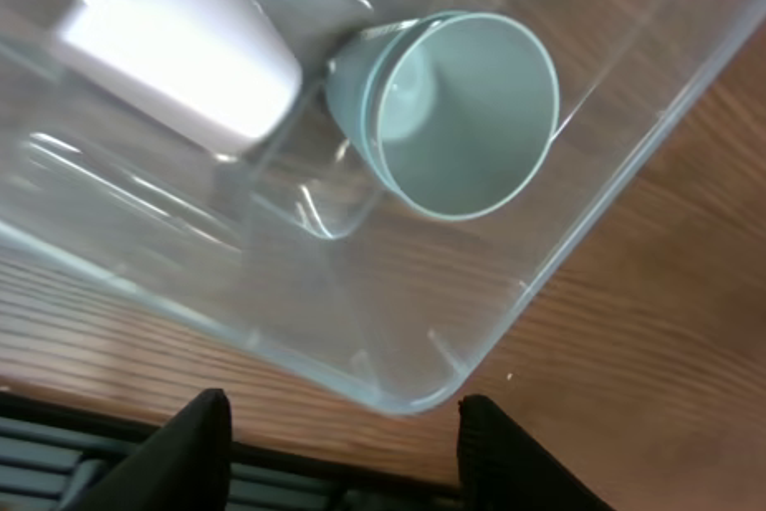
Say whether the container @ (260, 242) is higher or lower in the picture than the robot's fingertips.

Higher

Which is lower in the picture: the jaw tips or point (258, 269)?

The jaw tips

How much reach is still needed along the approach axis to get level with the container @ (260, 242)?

Approximately 209 mm

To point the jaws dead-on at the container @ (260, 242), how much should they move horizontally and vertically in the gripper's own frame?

Left 53 mm / down 76 mm

